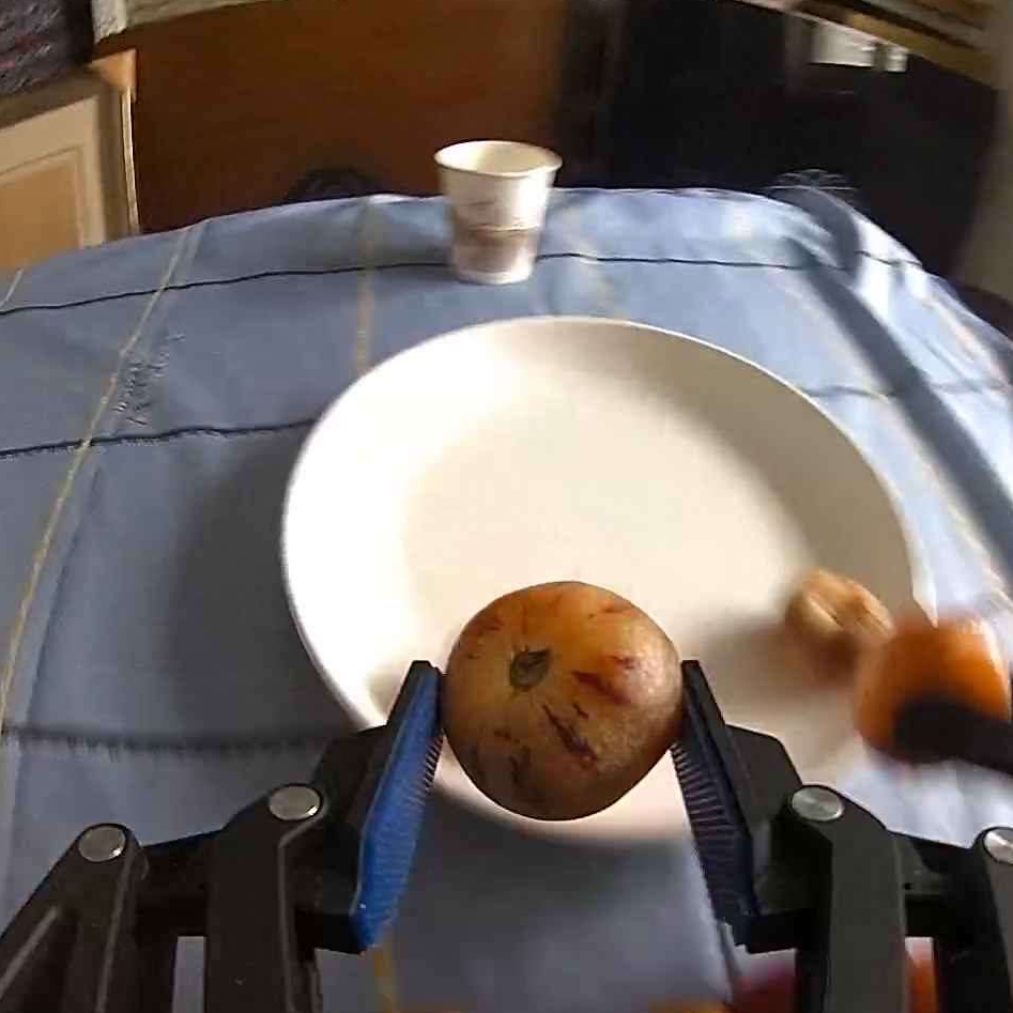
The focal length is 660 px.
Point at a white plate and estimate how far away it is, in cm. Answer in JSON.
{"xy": [488, 462], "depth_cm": 29.7}
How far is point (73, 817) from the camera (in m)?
0.171
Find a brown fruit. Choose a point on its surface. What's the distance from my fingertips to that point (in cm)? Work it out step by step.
Where the fingertips would meet: at (552, 689), depth: about 13.1 cm
Brown fruit: at (559, 679), depth: about 10.6 cm
Ahead = object depth - fingertip depth = 10.6 - 13.1 = -2.5 cm
Right of the fingertips: about 0.1 cm
Down from the fingertips: about -0.8 cm
Total distance = sqrt(ahead^2 + right^2 + down^2) = sqrt((-2.5)^2 + 0.1^2 + (-0.8)^2) = 2.6 cm
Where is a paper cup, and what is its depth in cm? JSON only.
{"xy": [494, 186], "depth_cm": 36.3}
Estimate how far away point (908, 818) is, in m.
0.210
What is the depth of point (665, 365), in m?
0.335
